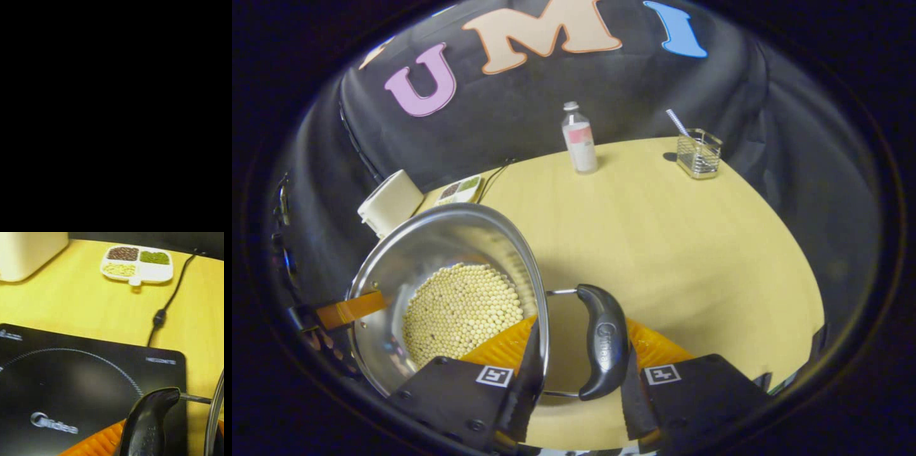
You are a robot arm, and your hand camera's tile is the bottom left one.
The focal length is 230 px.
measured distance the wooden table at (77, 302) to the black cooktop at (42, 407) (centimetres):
23.8
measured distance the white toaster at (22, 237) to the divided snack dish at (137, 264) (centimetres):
25.9
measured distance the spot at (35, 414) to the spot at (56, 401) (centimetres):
2.9
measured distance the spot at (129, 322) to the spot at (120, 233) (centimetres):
37.6
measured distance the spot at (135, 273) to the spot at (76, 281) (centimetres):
12.3
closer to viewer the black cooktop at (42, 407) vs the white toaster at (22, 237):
black cooktop
